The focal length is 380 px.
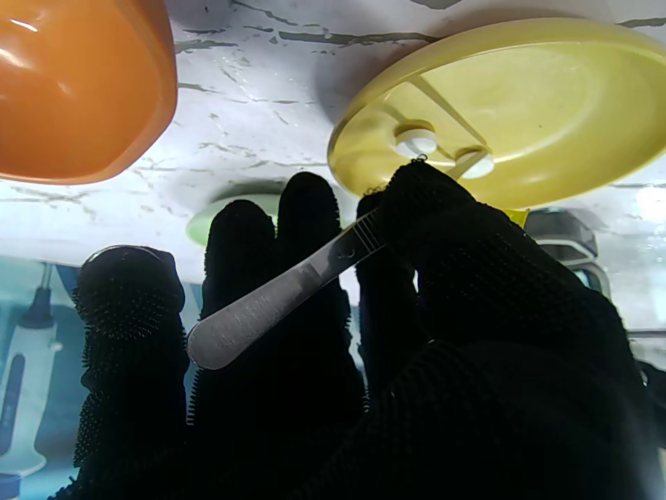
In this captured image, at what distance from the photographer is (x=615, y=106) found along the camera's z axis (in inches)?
4.34

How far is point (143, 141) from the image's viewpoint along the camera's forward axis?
0.273 feet

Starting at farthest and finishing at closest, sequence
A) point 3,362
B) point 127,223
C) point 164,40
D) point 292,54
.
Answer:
point 3,362, point 127,223, point 292,54, point 164,40

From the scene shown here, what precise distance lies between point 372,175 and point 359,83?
1.40 inches

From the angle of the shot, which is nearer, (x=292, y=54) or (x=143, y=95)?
(x=143, y=95)

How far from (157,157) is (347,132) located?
100 millimetres

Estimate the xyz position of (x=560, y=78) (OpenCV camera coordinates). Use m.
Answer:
(0.065, -0.049, 0.108)

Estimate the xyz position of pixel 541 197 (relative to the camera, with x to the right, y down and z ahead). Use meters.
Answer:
(0.082, -0.021, 0.150)

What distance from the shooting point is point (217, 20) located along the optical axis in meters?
0.098

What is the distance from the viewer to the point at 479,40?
8.4cm

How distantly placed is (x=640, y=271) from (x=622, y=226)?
0.399 ft

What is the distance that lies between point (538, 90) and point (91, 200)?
0.770ft

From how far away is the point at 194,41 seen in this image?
105 mm

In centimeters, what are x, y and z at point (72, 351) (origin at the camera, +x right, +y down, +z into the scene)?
(-37.5, 14.6, 54.3)

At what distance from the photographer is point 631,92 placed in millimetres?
103

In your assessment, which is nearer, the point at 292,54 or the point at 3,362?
the point at 292,54

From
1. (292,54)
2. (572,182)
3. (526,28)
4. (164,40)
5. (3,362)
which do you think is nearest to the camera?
(164,40)

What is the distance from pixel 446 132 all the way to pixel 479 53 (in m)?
0.053

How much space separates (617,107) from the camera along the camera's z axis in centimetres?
11.0

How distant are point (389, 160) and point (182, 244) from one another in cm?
21.9

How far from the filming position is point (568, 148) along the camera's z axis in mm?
133

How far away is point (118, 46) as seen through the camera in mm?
79

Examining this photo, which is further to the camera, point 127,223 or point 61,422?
point 61,422
